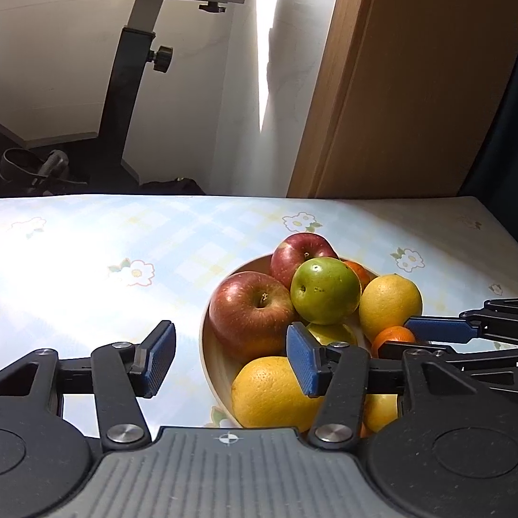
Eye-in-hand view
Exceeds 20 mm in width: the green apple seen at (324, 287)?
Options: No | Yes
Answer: Yes
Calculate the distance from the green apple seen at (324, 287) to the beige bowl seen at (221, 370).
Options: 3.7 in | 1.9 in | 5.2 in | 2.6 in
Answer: 3.7 in
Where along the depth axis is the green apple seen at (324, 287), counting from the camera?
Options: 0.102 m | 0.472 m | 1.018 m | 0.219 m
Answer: 0.219 m
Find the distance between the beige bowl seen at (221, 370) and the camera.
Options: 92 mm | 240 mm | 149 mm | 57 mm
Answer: 240 mm
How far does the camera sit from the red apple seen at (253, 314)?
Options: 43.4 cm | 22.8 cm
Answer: 22.8 cm
